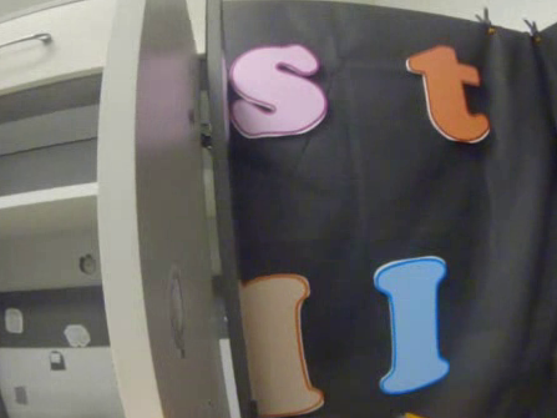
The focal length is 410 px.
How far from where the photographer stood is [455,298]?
28.00 inches

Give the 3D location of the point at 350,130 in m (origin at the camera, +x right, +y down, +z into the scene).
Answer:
(0.136, -0.172, 0.743)

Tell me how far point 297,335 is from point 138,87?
62.2cm

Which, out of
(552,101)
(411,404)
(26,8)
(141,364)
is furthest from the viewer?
(552,101)

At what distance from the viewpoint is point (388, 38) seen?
2.707 ft

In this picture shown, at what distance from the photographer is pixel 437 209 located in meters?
0.73

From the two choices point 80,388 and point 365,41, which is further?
point 365,41

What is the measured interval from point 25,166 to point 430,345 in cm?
88.2

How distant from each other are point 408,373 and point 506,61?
0.85 meters

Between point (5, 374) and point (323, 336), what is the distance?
0.63 metres

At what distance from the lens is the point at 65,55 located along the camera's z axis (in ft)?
1.34

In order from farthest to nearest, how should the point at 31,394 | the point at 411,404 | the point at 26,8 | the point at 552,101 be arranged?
the point at 552,101, the point at 411,404, the point at 31,394, the point at 26,8

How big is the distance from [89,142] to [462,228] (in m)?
0.74

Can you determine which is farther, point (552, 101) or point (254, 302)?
point (552, 101)

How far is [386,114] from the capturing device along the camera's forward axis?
757 mm

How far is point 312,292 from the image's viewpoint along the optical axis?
68.6 centimetres

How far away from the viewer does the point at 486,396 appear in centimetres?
68.4

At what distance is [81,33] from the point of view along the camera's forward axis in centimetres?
41.7

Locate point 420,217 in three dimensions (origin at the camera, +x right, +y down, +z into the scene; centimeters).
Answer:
(26.9, 1.4, 72.6)

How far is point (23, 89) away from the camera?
0.40 meters

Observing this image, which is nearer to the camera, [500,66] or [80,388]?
[80,388]

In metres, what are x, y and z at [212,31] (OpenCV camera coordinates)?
(-0.078, -0.239, 0.428)

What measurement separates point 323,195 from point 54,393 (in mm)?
658
